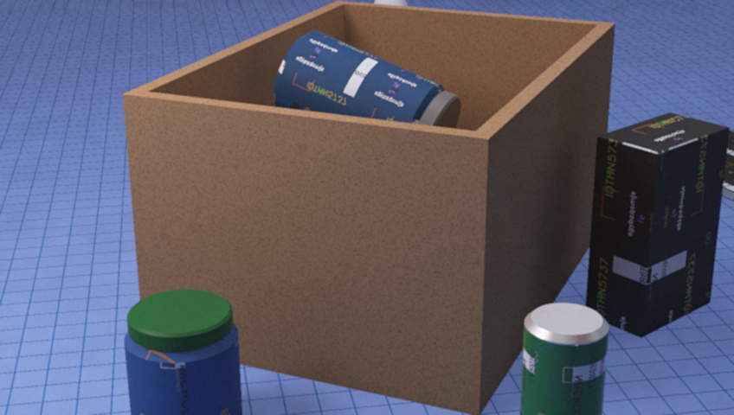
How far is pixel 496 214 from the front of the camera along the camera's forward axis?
0.851 metres

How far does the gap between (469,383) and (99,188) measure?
631 millimetres

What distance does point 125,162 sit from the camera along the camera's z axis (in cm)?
144.2

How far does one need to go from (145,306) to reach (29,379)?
167 mm

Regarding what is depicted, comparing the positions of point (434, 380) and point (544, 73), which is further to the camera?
point (544, 73)

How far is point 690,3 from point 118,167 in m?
1.351

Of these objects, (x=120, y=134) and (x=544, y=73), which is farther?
(x=120, y=134)

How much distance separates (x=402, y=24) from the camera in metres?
1.223

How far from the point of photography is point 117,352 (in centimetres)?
98.3

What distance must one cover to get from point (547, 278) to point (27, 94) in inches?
38.95

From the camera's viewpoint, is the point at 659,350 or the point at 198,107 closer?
the point at 198,107

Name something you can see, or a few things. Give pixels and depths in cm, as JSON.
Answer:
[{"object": "jar", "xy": [183, 355], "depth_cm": 80.3}]

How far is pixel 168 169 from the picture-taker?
36.39 inches

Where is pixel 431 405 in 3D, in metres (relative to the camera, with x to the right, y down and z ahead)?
(0.050, 0.152, 0.899)

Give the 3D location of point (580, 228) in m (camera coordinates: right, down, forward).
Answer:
(0.206, 0.020, 1.131)

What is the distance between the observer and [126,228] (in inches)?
48.80

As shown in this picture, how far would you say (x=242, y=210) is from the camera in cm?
90.9

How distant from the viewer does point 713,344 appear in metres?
0.990
